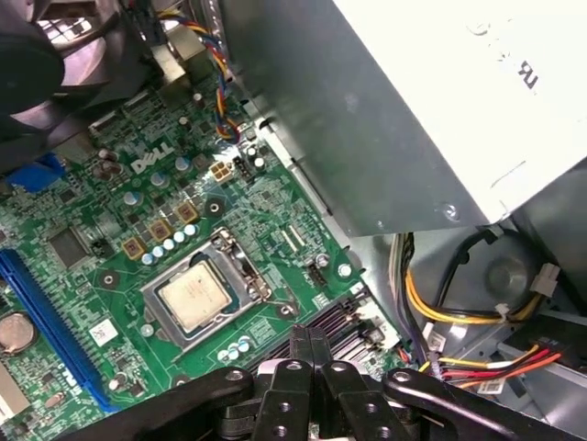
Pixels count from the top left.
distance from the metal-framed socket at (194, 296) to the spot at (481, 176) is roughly 0.171 m
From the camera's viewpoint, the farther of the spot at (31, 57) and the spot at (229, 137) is the spot at (229, 137).
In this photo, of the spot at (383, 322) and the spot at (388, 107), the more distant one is the spot at (383, 322).
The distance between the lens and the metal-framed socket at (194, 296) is 0.212 m.
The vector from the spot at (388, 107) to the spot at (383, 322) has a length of 0.146 m.
